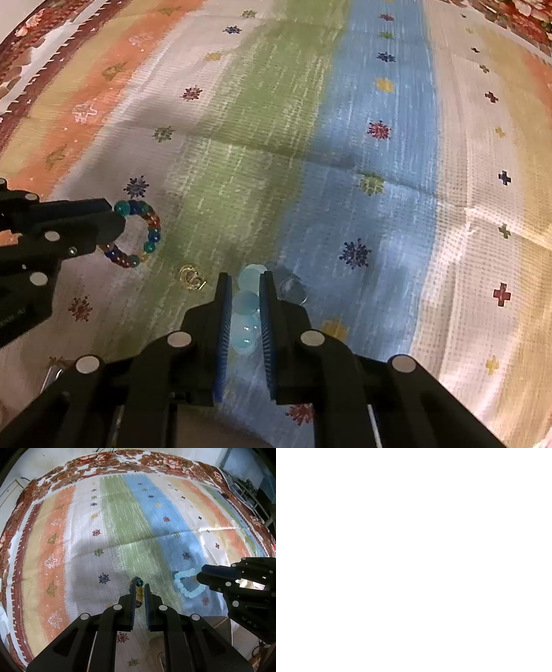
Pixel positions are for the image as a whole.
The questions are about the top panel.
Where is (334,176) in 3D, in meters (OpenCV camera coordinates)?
(0.048, -0.039, 0.235)

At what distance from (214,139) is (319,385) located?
230 millimetres

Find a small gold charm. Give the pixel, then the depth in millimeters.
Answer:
[192,277], 213 millimeters

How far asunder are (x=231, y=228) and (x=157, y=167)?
90 mm

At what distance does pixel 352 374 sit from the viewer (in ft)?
0.22

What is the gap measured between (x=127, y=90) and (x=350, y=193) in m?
0.27

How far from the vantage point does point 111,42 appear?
0.34 metres

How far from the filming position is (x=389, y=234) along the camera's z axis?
8.49 inches

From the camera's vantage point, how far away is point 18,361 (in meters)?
0.17

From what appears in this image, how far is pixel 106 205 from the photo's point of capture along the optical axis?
14.7cm

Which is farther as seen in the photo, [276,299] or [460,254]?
[460,254]

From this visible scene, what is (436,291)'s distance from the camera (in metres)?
0.20

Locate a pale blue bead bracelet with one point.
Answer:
(245,309)

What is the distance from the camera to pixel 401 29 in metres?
0.31

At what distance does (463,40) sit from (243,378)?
1.641ft

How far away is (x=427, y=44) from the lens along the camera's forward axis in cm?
30.2

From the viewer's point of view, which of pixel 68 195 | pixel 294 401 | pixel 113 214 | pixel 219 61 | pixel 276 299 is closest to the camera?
pixel 294 401

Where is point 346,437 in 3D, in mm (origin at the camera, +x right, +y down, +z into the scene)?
(15, 43, 47)

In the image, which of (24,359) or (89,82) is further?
(89,82)
